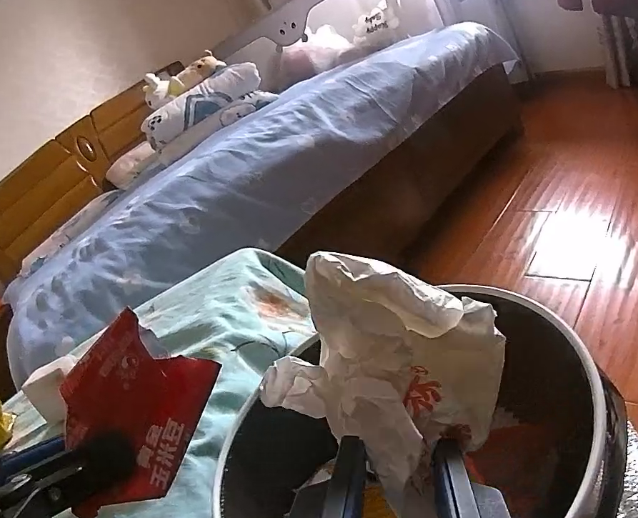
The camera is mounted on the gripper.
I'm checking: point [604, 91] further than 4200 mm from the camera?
No.
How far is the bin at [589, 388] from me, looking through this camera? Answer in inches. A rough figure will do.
6 in.
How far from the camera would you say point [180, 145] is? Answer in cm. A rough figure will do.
182 cm.
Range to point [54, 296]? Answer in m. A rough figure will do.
0.65 m.
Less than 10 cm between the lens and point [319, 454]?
No.
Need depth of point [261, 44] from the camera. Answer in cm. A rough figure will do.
226 cm.
